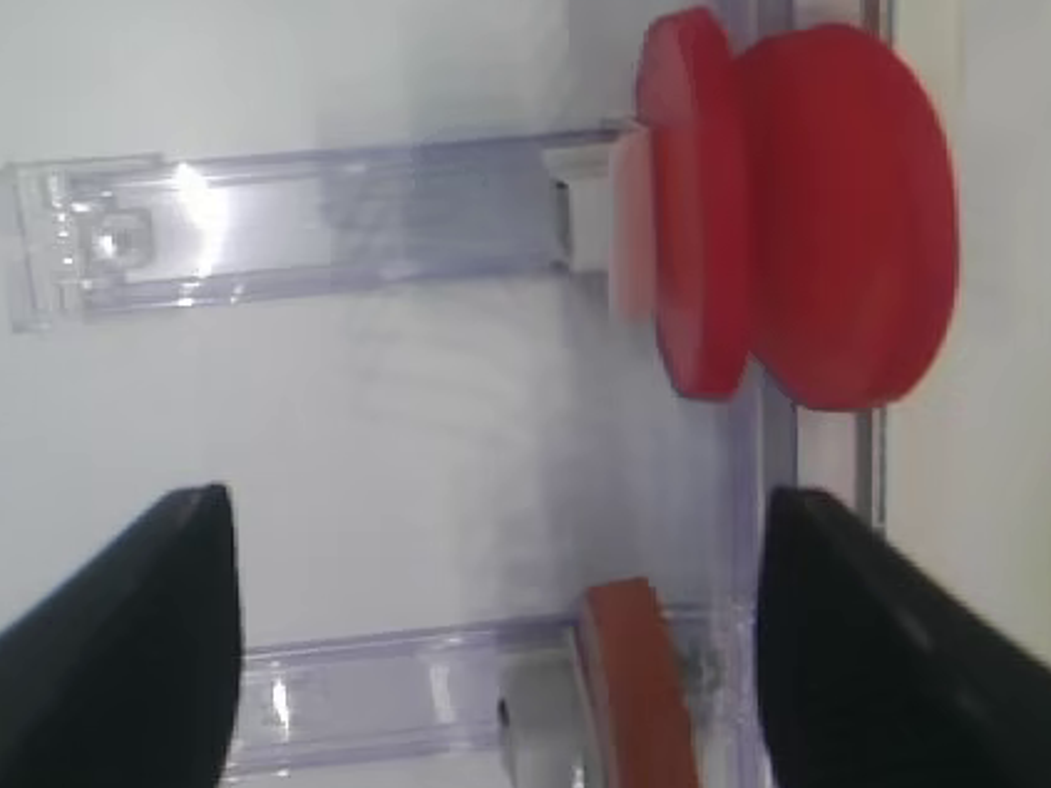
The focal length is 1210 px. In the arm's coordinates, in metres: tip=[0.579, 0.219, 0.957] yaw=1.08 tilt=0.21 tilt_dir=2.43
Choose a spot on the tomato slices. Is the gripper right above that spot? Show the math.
Tomato slices: at (801, 237)
Spot straight below the gripper: (458, 245)
Offset right in the image ≈ 0.064 m
Offset up in the image ≈ 0.010 m
Image right, in the arm's axes = (cos(yaw), sin(yaw)) = (cos(1.08), sin(1.08)) = (0.471, 0.882)
Image up, in the arm's axes = (-sin(yaw), cos(yaw)) = (-0.882, 0.471)
Move = offset right × image right + offset up × image up = 0.064 × (0.471, 0.882) + 0.010 × (-0.882, 0.471) = (0.021, 0.061) m
New position = tip + move = (0.579, 0.219) + (0.021, 0.061) = (0.600, 0.280) m
Distance to move = √(0.021² + 0.061²) = 0.065 m
Lined up (within 0.02 m)? 0.065 ≥ 0.02, so no
